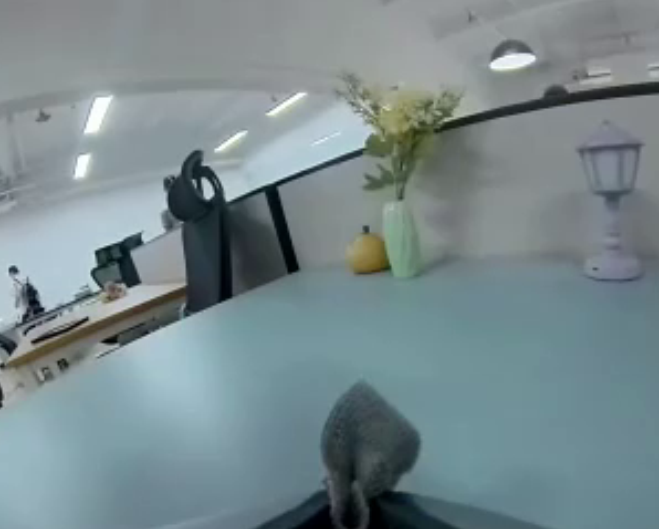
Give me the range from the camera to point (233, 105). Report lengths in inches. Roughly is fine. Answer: About 196 inches from the camera.
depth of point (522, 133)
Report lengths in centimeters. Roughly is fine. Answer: Around 47 centimeters.
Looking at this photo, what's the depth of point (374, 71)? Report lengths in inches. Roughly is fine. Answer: It's about 152 inches away.
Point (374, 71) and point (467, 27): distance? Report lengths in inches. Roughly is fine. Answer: I'd say 71 inches.
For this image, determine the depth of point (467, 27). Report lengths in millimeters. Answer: It's roughly 4195 millimeters from the lens.
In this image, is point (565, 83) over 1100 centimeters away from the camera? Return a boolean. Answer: false
